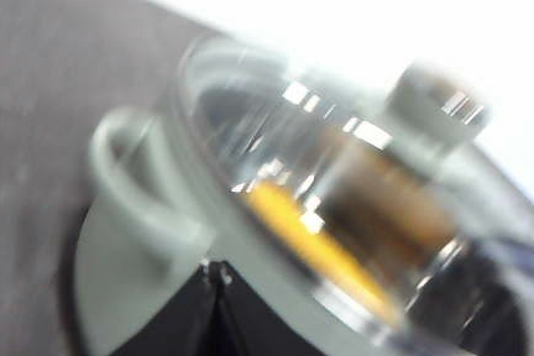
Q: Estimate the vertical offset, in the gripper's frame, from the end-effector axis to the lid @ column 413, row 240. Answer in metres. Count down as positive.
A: 0.096
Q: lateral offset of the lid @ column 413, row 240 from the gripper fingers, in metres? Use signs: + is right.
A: 0.124
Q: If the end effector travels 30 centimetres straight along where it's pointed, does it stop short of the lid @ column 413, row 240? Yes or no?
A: no
